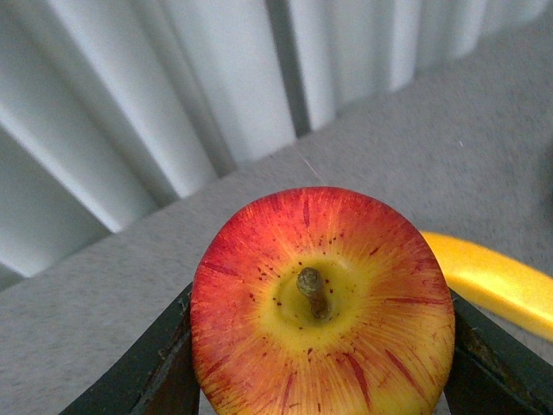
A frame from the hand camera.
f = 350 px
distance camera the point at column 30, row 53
About 264 mm.
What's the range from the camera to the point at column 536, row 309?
About 220 mm.
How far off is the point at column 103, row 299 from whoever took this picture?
About 333 mm.
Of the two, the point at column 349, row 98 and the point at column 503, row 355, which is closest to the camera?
The point at column 503, row 355.
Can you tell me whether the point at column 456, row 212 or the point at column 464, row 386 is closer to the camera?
The point at column 464, row 386.
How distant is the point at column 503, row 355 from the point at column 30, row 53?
About 342 mm.
